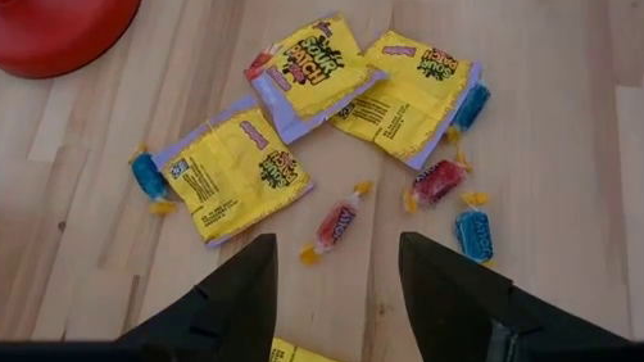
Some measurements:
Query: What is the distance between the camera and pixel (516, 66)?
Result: 27.8 centimetres.
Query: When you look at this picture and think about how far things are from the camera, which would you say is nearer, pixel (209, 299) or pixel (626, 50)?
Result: Pixel (209, 299).
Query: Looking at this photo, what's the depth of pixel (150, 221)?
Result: 26.8 centimetres.
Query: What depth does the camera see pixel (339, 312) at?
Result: 24.1 centimetres.
